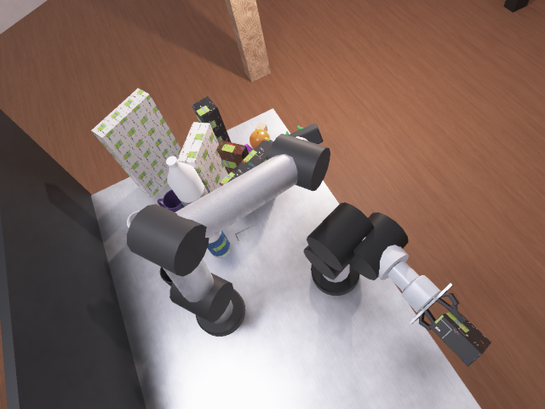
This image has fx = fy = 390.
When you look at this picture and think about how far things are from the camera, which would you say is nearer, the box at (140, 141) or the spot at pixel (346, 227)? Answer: spot at pixel (346, 227)
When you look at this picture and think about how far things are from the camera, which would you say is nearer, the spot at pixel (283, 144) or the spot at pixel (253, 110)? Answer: spot at pixel (283, 144)
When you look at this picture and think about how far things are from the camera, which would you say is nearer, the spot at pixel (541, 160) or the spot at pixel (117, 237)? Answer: spot at pixel (117, 237)
